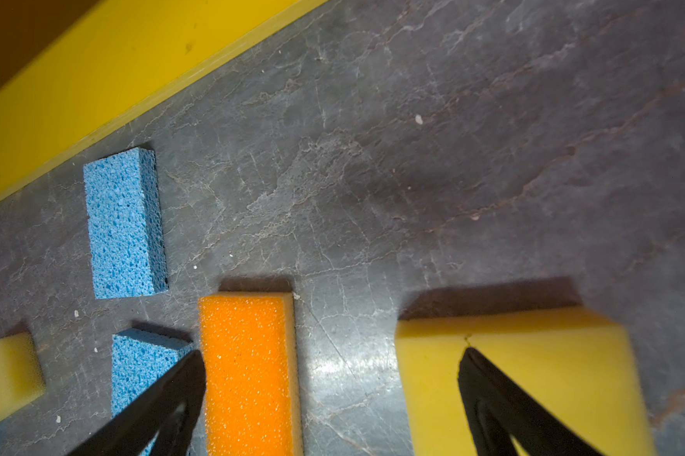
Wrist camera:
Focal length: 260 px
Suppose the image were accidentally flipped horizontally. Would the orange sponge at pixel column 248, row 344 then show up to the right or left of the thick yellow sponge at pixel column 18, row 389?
left
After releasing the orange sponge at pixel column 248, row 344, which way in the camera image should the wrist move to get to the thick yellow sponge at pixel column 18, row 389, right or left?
left
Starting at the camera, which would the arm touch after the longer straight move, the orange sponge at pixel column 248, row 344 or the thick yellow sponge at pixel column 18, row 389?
the thick yellow sponge
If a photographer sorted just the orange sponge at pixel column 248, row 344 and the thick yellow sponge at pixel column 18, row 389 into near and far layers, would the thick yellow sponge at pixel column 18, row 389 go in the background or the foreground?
the background
